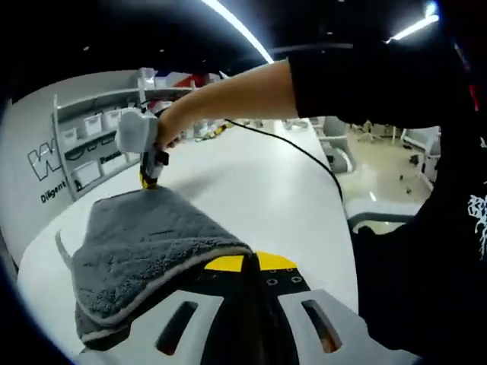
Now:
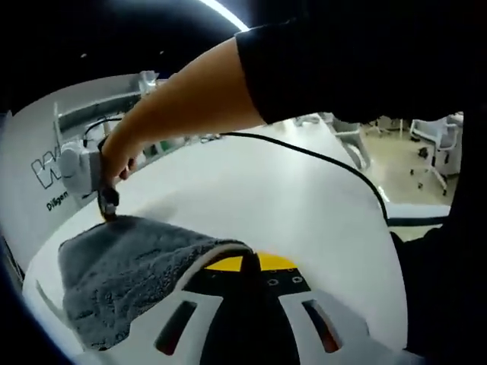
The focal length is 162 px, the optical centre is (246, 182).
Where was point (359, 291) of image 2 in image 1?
[312, 253]
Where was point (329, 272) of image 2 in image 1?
[289, 238]
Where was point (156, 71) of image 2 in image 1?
[155, 69]
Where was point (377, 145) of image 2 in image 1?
[369, 151]
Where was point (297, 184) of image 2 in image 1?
[275, 178]
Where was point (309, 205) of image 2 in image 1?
[281, 193]
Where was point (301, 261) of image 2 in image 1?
[269, 230]
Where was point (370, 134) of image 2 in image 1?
[362, 140]
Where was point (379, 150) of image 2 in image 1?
[370, 156]
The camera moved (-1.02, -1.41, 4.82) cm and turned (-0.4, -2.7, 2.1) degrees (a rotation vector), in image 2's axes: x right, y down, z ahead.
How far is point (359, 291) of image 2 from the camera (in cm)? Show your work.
In image 1: (312, 253)
Lens distortion: too large to triangulate
Depth ≈ 6.6 cm
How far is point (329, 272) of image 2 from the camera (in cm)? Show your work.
In image 1: (289, 238)
Lens distortion: too large to triangulate
Depth ≈ 9.1 cm
